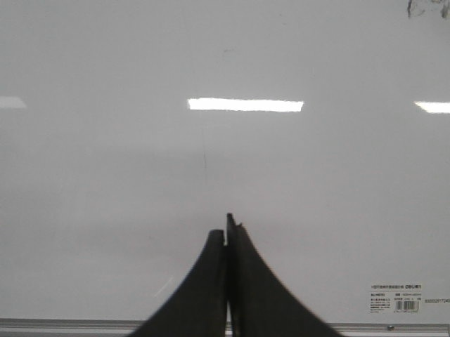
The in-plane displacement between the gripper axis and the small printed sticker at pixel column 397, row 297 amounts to 160 millimetres to the right and 165 millimetres down.
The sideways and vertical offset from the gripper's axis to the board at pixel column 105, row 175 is 110 millimetres to the left and 52 millimetres down.
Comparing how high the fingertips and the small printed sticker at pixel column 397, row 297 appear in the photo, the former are higher.
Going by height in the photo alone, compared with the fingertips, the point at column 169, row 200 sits higher.
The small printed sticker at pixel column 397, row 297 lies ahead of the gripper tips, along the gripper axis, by 166 millimetres.
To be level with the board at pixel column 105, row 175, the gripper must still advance 189 millimetres.
